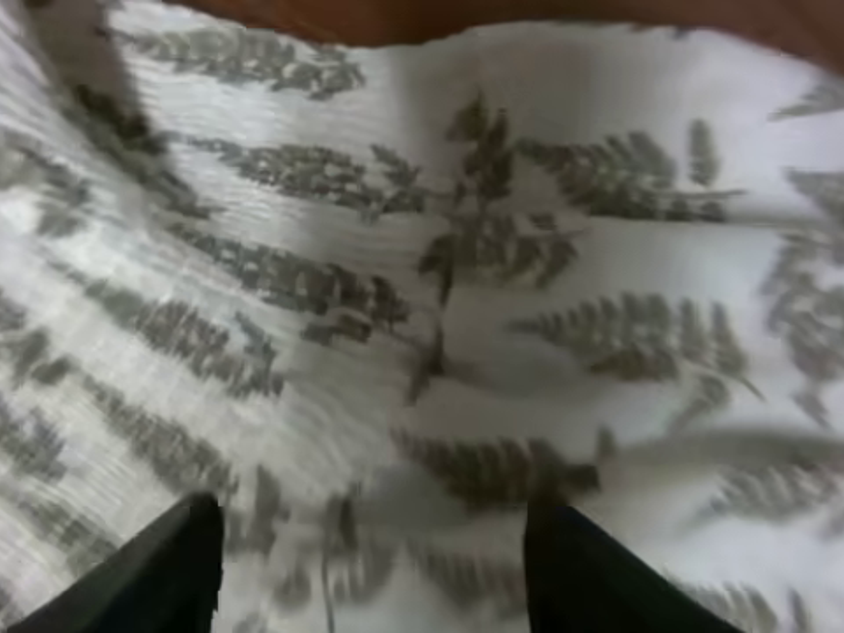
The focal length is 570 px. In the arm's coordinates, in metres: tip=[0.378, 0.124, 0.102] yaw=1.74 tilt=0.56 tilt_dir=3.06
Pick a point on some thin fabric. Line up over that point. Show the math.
Thin fabric: at (356, 287)
Spot straight below the gripper: (313, 443)
Offset right in the image: about 0.014 m
Offset up in the image: about 0.051 m
Image right, in the arm's axes = (cos(yaw), sin(yaw)) = (cos(1.74), sin(1.74)) = (-0.168, 0.986)
Image up, in the arm's axes = (-sin(yaw), cos(yaw)) = (-0.986, -0.168)
Move = offset right * image right + offset up * image up = 0.014 * (-0.168, 0.986) + 0.051 * (-0.986, -0.168) = (-0.053, 0.005) m
Goal = tip + move = (0.378, 0.124) + (-0.053, 0.005) = (0.325, 0.129) m
Distance to move = sqrt((-0.053)^2 + 0.005^2) = 0.053 m
Lined up before moving (within 0.02 m)? 0.053 >= 0.02, so no
